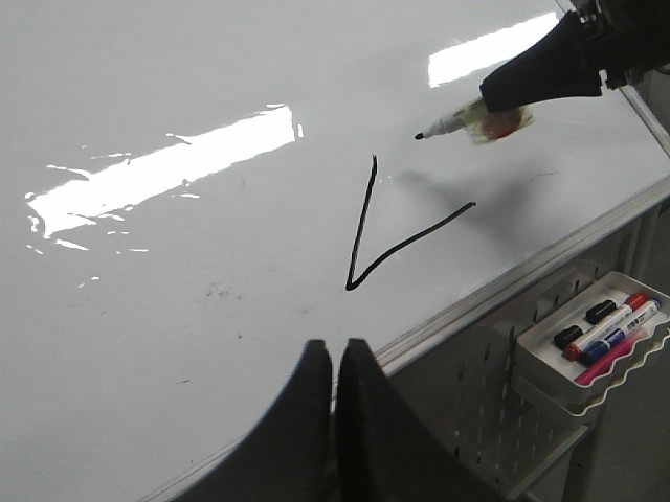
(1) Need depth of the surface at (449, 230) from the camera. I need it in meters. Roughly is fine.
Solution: 0.42 meters
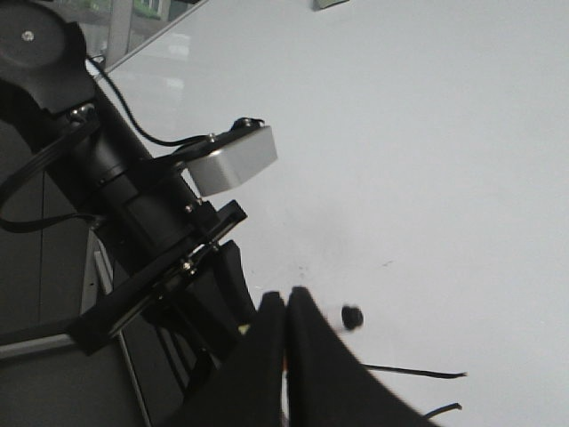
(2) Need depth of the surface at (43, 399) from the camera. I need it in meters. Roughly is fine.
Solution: 1.17 meters
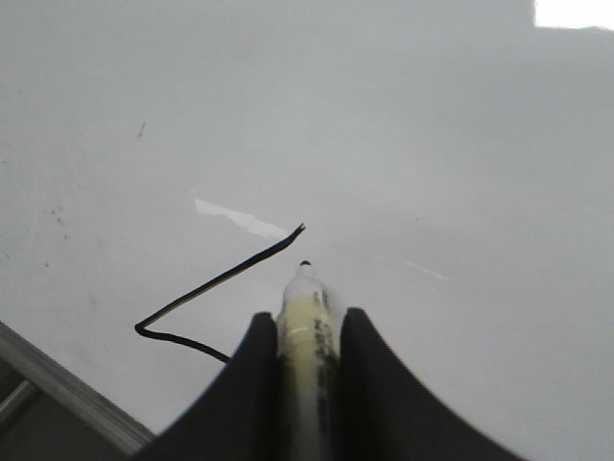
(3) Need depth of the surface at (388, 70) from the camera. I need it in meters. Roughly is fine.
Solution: 0.20 meters
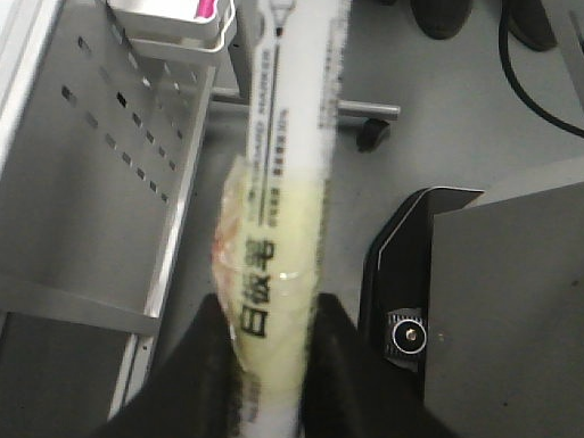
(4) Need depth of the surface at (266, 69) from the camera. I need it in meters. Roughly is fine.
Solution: 0.09 meters
